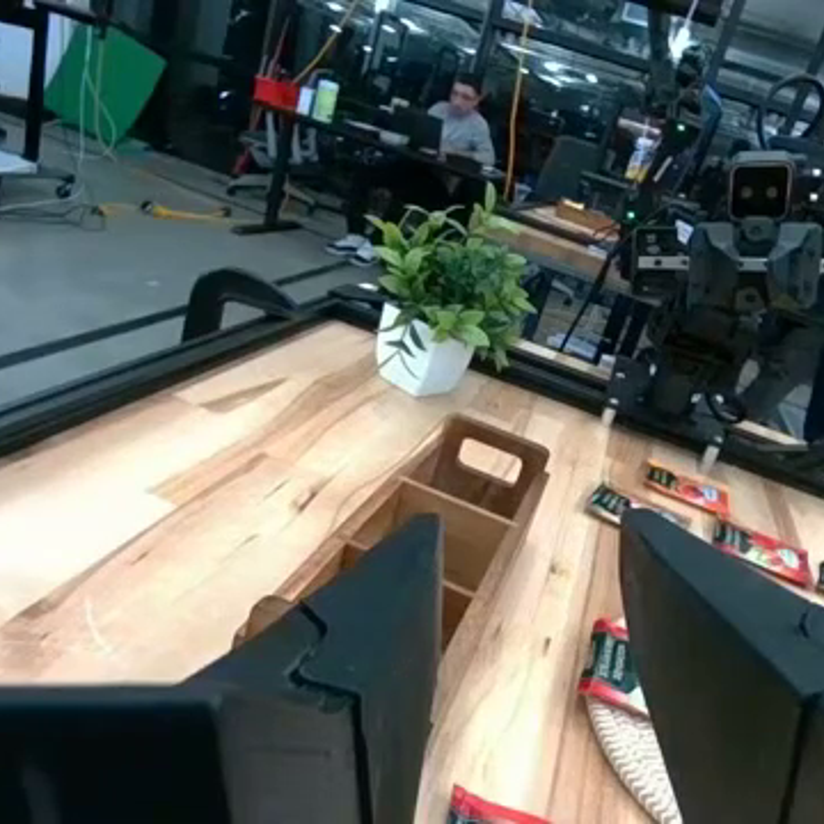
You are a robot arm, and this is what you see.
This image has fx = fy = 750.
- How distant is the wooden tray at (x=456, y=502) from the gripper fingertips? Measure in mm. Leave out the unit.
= 291
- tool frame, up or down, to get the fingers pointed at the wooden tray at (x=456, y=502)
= down
